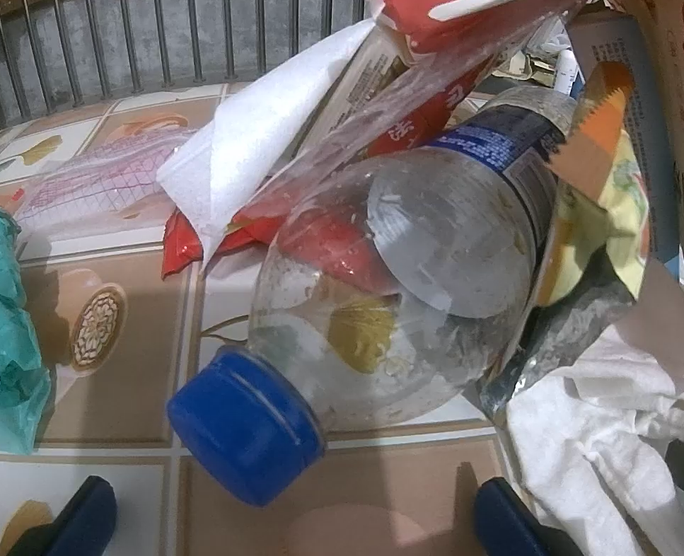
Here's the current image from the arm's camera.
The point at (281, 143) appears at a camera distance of 5.6 inches.
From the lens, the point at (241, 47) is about 70.1 inches away.
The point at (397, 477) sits 4.3 inches from the camera.
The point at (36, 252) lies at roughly 6.6 inches from the camera.
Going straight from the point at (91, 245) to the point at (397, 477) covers 6.2 inches.
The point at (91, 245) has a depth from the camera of 6.8 inches.
